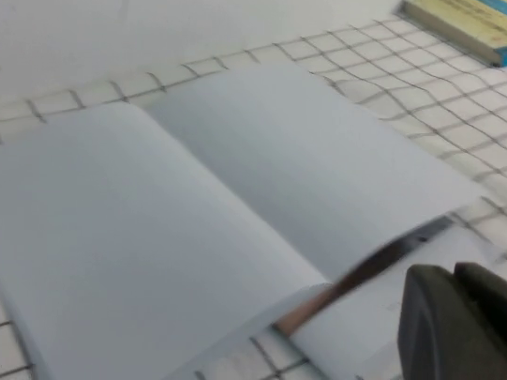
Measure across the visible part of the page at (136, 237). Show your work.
Real span ≈ 21.3 cm
Edge pixels: (5, 302), (231, 192)
Apparent span = √((231 - 5)² + (302 - 192)²) = 251 px
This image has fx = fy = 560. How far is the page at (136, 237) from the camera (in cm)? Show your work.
Distance from the camera = focal length · real span / apparent span = 560 · 21.3 / 251 = 47.5 cm
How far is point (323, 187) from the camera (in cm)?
52.6
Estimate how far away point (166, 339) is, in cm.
40.7
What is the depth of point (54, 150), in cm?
55.4
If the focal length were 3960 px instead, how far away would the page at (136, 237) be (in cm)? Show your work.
Distance from the camera = focal length · real span / apparent span = 3960 · 21.3 / 251 = 336.0 cm
